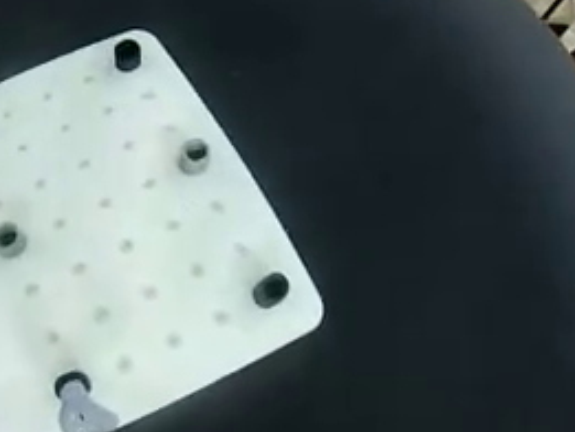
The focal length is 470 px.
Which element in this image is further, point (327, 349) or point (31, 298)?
point (327, 349)

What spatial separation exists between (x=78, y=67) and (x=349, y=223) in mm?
138

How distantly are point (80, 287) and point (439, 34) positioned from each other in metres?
0.274

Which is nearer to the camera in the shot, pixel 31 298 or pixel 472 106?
pixel 31 298

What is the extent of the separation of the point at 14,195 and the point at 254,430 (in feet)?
0.433

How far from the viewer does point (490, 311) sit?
0.219 metres

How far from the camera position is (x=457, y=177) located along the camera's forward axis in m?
0.241

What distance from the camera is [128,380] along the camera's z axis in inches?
5.90

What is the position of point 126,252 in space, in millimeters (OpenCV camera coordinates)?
(-60, 13, 167)

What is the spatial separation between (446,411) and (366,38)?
19.8 cm

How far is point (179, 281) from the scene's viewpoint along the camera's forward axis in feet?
0.555

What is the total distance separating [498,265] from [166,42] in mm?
199

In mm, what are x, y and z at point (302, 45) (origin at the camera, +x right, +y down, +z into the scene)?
(14, -91, 241)

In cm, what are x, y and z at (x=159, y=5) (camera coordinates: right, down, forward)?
(-5.7, -11.4, 22.5)

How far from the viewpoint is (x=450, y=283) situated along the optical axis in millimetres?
215

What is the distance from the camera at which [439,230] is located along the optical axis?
22.3cm

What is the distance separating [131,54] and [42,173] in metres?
0.067

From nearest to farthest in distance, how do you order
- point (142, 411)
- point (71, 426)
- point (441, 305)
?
point (71, 426)
point (142, 411)
point (441, 305)

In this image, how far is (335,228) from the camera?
0.666ft

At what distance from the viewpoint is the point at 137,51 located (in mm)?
193

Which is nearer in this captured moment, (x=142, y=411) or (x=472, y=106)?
(x=142, y=411)

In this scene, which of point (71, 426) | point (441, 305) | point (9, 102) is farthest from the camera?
point (441, 305)

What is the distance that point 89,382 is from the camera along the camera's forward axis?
0.143m
